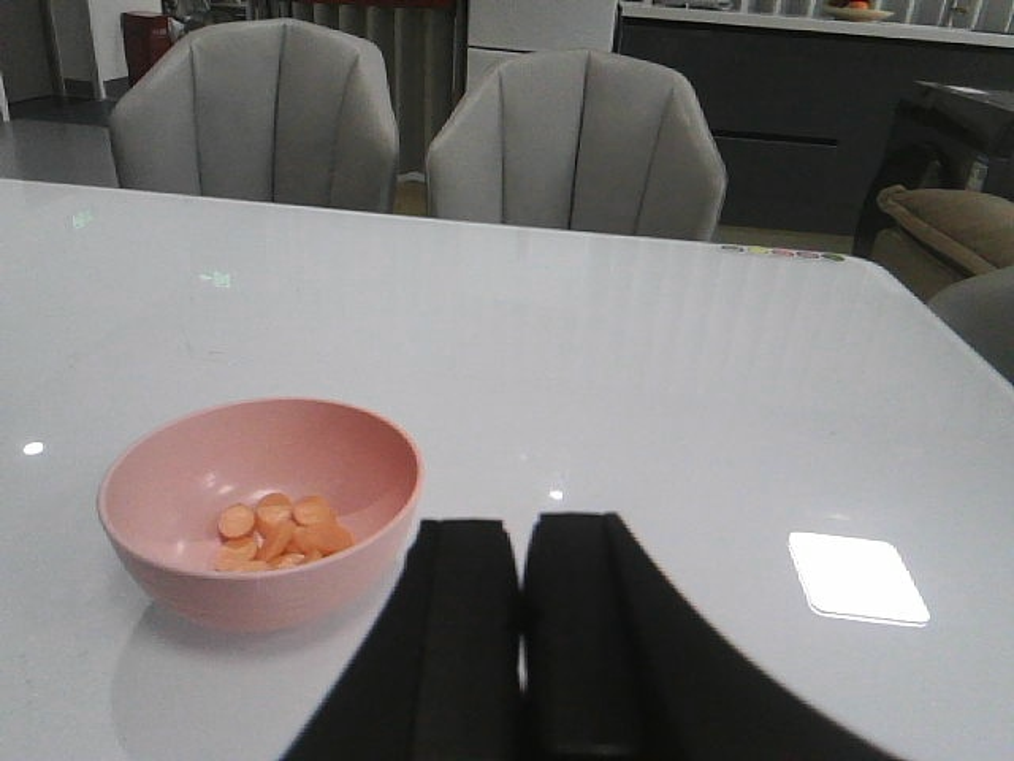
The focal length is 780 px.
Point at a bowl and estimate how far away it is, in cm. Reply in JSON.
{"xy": [224, 455], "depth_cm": 38.2}
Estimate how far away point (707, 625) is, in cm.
8.8
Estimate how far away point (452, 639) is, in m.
0.090
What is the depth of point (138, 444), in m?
0.349
